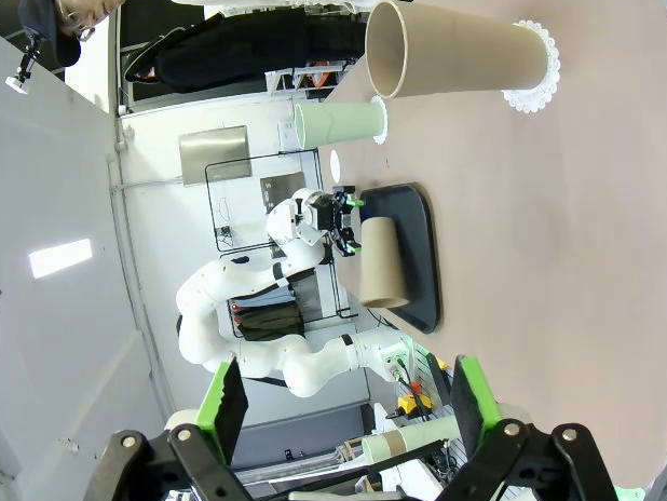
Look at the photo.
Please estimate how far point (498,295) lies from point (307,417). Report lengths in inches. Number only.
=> 202.3
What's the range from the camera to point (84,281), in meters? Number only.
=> 2.913
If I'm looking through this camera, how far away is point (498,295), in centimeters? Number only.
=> 46.4
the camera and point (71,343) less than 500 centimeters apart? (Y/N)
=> Y
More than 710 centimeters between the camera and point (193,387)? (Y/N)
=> N
